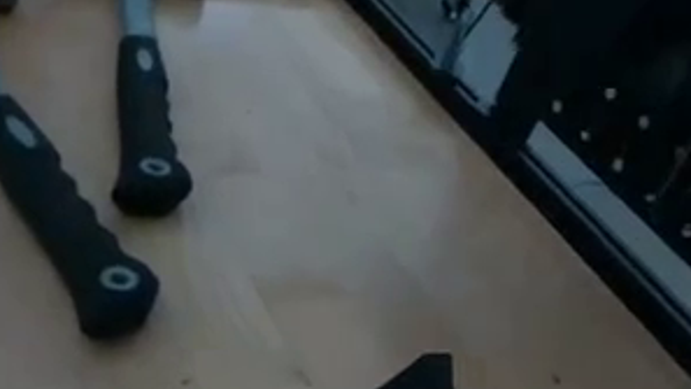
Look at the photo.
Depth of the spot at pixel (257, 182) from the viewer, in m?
0.433 meters
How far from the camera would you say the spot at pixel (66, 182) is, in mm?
361 millimeters
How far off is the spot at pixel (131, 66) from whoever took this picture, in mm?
456 millimeters
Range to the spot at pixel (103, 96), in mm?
457 millimeters
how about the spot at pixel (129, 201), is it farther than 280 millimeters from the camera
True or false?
true
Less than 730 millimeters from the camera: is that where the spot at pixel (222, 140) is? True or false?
true
